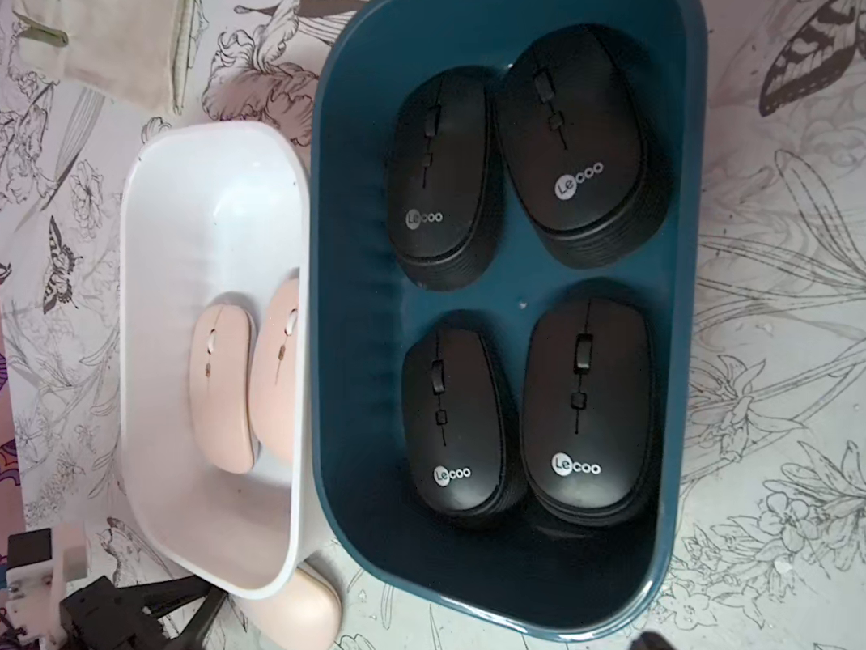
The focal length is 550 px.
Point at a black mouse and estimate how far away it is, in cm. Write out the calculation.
Pixel: (582, 153)
Endpoints: (527, 48), (628, 252)
Size in the image = sqrt((628 - 527)^2 + (252 - 48)^2) = 228 px
Real size: about 9.8 cm
Depth = focal length * real size / size in the image = 550 * 9.8 / 228 = 23.6 cm
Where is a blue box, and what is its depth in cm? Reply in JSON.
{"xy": [560, 581], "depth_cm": 23.6}
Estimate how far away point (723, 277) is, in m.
0.228
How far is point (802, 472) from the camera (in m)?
0.218
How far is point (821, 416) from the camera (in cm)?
21.4
